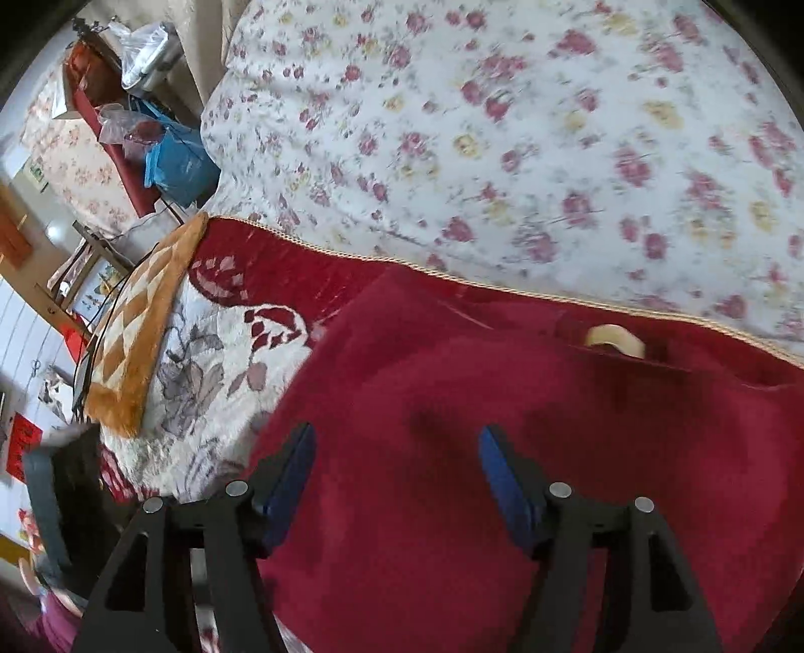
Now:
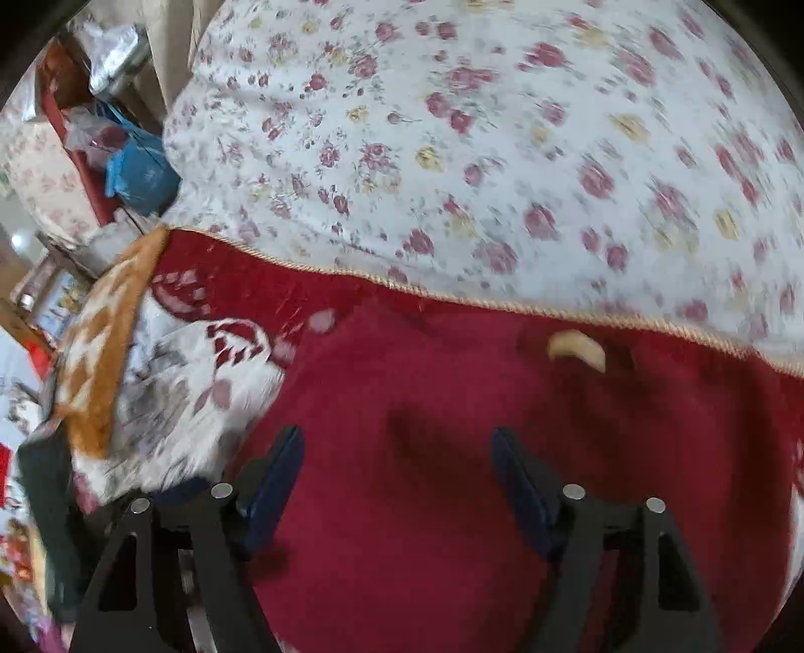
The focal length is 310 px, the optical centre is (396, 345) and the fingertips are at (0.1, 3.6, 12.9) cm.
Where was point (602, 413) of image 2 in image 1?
[635, 406]
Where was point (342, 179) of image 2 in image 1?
[381, 167]
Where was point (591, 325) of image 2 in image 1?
[630, 317]
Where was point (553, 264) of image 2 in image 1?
[591, 254]
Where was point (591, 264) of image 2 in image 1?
[629, 255]
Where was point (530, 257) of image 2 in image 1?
[568, 247]
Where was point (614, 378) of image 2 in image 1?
[649, 371]
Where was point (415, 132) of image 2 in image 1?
[452, 120]
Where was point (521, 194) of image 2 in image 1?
[558, 182]
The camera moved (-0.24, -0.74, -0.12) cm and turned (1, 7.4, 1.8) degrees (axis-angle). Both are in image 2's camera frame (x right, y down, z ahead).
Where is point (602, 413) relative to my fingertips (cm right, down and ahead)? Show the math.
In image 1: (635, 406)
Lens distortion: too large to triangulate
Estimated depth ≈ 16.4 cm
Right of the camera ≈ 13.2 cm
Down from the camera ≈ 4.3 cm
Offset = (right, down, depth) - fingertips = (13.2, 4.3, 16.4) - (0.1, 3.6, 12.9) = (13.1, 0.7, 3.5) cm
Between the fingers? no
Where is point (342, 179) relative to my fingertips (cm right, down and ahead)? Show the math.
In image 1: (381, 167)
Lens distortion: too large to triangulate
Estimated depth ≈ 28.1 cm
Right of the camera ≈ -5.6 cm
Down from the camera ≈ -17.1 cm
Offset = (right, down, depth) - fingertips = (-5.6, -17.1, 28.1) - (0.1, 3.6, 12.9) = (-5.7, -20.7, 15.2) cm
Between the fingers? no
